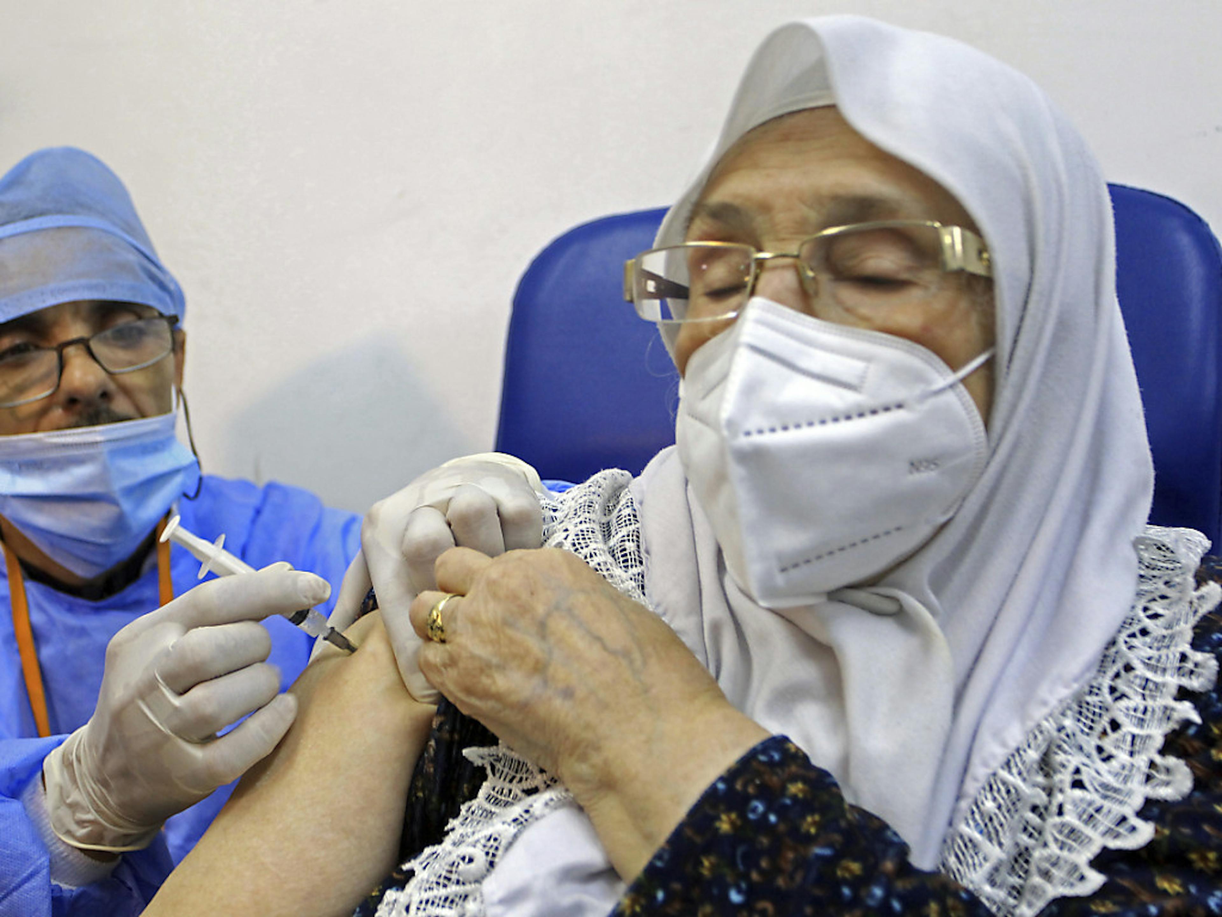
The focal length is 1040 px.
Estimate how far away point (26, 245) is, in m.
0.587
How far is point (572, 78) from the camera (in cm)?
73.6
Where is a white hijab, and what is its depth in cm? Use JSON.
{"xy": [1027, 499], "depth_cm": 38.0}
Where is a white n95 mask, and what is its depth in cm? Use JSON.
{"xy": [823, 449], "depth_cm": 33.9}
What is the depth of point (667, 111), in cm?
71.5
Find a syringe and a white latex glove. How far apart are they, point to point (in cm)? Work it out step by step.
Syringe: pixel (240, 565), depth ≈ 47.9 cm
White latex glove: pixel (177, 710), depth ≈ 42.8 cm
Offset across the image ≈ 5.5 cm
Depth offset = 47.9 − 42.8 = 5.1 cm
Total distance = √(offset across the image² + depth offset²) = √(5.5² + 5.1²) = 7.5 cm
